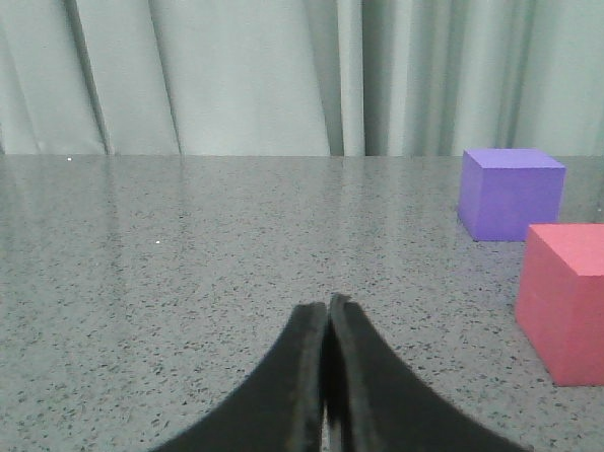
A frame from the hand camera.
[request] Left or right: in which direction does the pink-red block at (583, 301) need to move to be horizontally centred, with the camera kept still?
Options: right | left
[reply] left
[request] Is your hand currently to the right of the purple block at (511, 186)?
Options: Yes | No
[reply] No
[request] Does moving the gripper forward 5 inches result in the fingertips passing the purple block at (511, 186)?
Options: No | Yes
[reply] No
